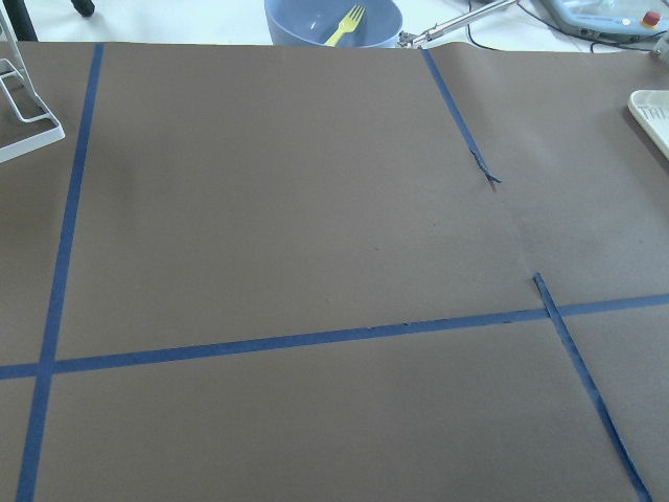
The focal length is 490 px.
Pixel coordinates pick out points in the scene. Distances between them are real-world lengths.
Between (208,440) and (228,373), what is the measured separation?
47 mm

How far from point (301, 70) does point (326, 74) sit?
0.03 m

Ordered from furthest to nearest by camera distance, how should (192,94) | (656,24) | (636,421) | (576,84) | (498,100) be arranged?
(656,24)
(576,84)
(498,100)
(192,94)
(636,421)

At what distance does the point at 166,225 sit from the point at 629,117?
1.892ft

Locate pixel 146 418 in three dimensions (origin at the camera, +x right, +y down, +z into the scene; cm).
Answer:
(-12.6, 11.1, 32.6)

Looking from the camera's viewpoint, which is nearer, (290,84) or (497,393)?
(497,393)

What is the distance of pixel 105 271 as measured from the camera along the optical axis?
0.39 metres

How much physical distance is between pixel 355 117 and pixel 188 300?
0.933 feet

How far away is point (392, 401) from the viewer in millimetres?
356

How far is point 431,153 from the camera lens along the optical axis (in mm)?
525

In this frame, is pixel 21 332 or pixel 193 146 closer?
pixel 21 332

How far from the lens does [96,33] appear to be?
0.73 metres

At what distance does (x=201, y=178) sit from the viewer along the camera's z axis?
0.46m

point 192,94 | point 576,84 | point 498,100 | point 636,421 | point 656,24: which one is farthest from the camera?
point 656,24

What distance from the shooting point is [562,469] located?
0.34 meters

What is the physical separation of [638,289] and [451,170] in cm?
21.0

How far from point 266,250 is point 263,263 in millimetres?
13

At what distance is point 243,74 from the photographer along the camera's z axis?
1.838ft

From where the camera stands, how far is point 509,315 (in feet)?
1.36

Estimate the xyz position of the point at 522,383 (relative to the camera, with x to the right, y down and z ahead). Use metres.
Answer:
(0.146, 0.101, 0.379)

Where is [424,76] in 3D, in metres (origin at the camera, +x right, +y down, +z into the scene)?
(0.112, -0.221, 0.608)

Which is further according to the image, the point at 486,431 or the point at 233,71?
the point at 233,71

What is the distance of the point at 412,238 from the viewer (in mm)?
451
